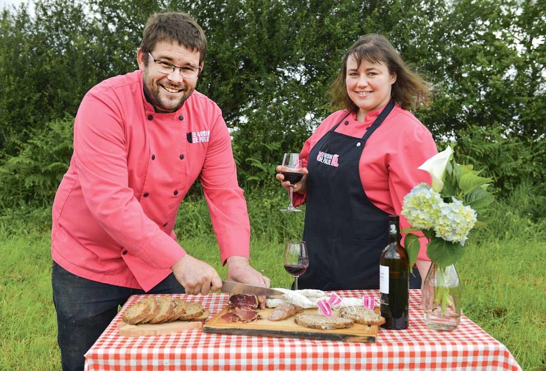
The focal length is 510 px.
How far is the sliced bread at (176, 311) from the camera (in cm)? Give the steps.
Endpoints: (179, 298), (171, 321)
Actual size ≈ 9.7 cm
Size in the image = √((179 - 171)² + (321 - 298)²) = 24 px
Distance from the camera = focal length · actual size / size in the image = 510 · 9.7 / 24 = 206.1 cm
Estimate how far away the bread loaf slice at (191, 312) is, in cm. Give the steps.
Endpoints: (179, 319), (203, 307)
Actual size ≈ 11.0 cm
Size in the image = √((203 - 179)² + (319 - 307)²) = 27 px
Distance from the camera = focal length · actual size / size in the image = 510 · 11.0 / 27 = 207.8 cm
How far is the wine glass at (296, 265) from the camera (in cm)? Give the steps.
Endpoints: (296, 240), (296, 290)
Actual size ≈ 22.8 cm
Size in the image = 290 - 240 = 50 px
Distance from the camera = focal length · actual size / size in the image = 510 · 22.8 / 50 = 232.6 cm
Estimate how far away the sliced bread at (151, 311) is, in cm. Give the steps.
Endpoints: (150, 296), (148, 322)
Actual size ≈ 10.2 cm
Size in the image = √((150 - 148)² + (322 - 296)²) = 26 px
Distance from the camera = focal length · actual size / size in the image = 510 · 10.2 / 26 = 200.1 cm
